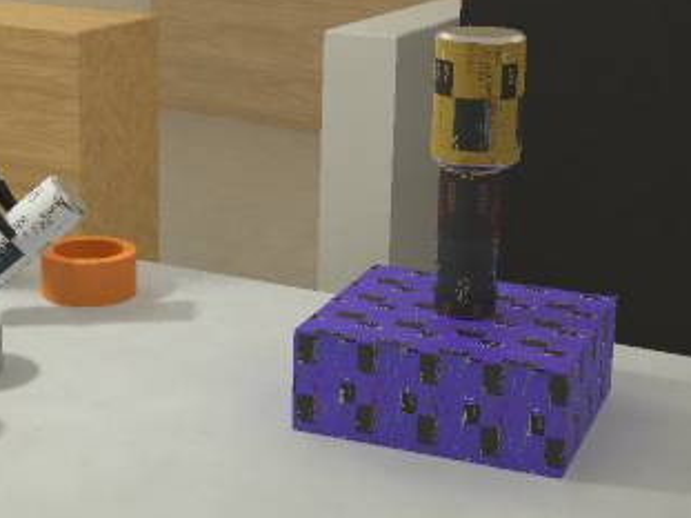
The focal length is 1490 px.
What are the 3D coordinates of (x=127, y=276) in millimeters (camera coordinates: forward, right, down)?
(1571, -231, 19)

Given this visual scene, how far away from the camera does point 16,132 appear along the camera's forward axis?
9.551ft

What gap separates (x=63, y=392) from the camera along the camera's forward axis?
1.327 meters

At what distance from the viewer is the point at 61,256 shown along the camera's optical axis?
5.112ft

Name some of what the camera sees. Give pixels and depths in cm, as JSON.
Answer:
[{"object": "can", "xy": [478, 98], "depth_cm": 120.4}]

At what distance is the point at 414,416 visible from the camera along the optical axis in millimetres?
1224

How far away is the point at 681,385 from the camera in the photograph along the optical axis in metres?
1.399

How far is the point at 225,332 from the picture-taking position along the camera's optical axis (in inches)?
58.80

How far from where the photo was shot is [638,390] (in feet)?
4.541

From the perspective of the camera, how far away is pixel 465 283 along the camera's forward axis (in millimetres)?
1262
